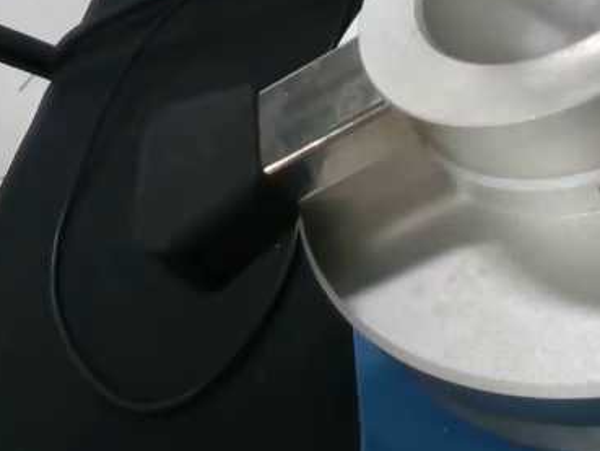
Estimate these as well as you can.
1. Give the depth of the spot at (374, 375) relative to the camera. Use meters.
0.229
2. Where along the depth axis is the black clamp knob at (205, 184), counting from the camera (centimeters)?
20.1
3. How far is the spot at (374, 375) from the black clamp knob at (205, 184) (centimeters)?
6.2
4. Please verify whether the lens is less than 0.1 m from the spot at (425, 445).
Nope.
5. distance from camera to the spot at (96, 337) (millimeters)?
395
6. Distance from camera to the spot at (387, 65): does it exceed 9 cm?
Yep.
